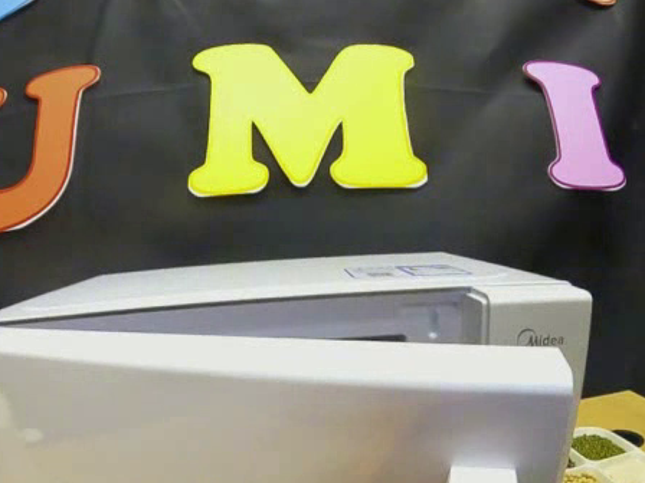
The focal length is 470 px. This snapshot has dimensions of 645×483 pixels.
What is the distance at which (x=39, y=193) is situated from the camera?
599 millimetres

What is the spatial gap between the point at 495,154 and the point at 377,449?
70.7cm

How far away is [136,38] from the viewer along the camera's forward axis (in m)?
0.65

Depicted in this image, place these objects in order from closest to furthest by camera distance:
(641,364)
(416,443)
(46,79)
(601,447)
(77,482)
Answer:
(416,443) → (77,482) → (601,447) → (46,79) → (641,364)

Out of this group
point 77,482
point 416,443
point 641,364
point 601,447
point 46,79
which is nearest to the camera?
point 416,443

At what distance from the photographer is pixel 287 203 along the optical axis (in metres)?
0.69

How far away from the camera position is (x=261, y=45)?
27.44 inches

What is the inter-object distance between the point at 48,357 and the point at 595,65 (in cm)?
97.8

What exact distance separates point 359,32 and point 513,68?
0.937 ft

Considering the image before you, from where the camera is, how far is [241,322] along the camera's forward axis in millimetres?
243

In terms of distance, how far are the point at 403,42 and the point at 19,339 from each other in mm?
772

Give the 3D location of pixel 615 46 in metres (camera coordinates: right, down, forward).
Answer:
(0.557, -0.506, 0.729)

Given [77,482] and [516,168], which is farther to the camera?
[516,168]

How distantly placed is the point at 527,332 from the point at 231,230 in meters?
0.50

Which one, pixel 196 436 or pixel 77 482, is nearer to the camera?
pixel 196 436

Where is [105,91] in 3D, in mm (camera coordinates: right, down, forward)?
(-336, -289, 637)

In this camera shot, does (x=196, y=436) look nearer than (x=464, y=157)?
Yes

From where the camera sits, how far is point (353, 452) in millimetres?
124

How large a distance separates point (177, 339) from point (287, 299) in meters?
0.10

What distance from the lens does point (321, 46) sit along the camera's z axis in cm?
71.6

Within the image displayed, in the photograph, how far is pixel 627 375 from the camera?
0.70m

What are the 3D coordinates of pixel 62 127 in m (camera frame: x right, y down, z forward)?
(-0.395, -0.226, 0.615)

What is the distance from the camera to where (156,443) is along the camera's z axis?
0.14 m
